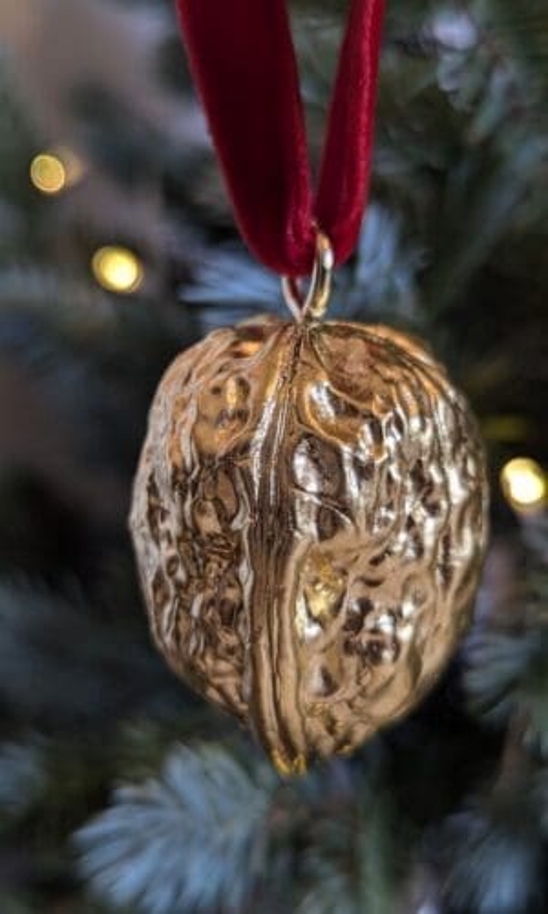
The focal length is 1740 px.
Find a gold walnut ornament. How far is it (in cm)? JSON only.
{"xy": [311, 525], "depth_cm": 16.5}
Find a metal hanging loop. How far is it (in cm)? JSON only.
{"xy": [315, 287], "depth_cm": 17.2}
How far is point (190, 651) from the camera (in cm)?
17.5
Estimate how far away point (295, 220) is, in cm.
16.8
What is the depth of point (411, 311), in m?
0.222
